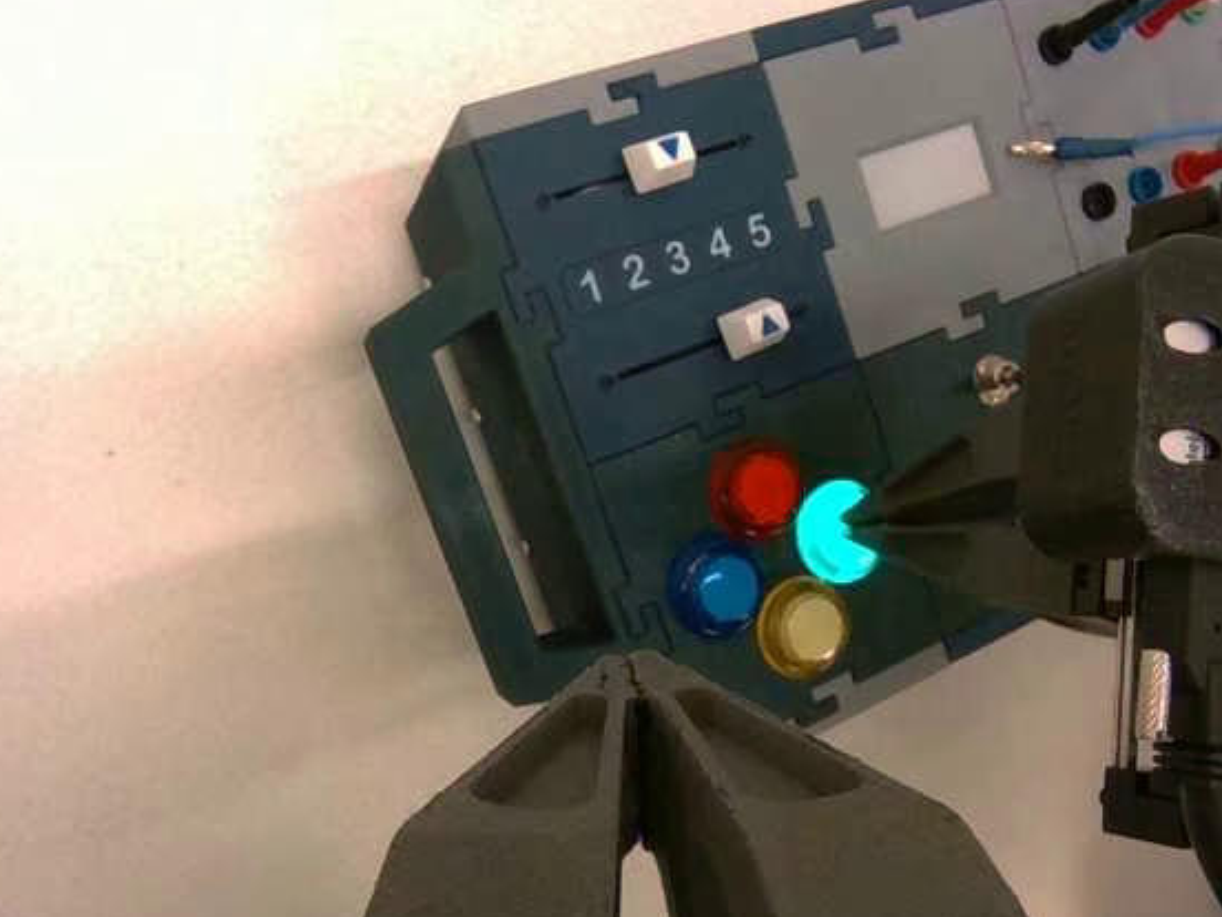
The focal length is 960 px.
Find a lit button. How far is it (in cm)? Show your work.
Pixel: (833, 537)
Edge pixels: (822, 483), (844, 585)
Span in the image = sqrt((844 - 822)**2 + (585 - 483)**2) = 104 px
Physical span ~ 3.4 cm
Distance = focal length * physical span / span in the image = 960 * 3.4 / 104 = 31.4 cm
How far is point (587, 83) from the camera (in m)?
0.284
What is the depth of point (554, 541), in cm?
30.1
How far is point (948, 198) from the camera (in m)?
0.325
